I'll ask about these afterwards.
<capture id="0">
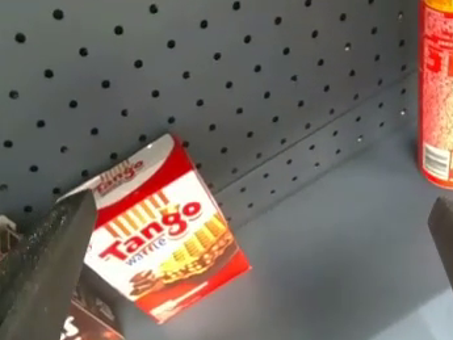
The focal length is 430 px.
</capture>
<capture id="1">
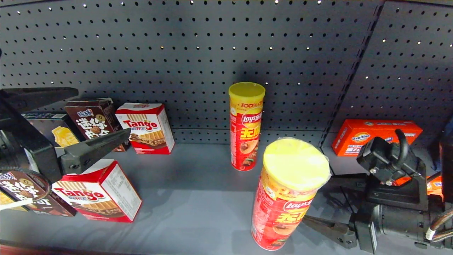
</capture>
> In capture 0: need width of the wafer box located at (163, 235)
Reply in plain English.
Around 9.9cm across.
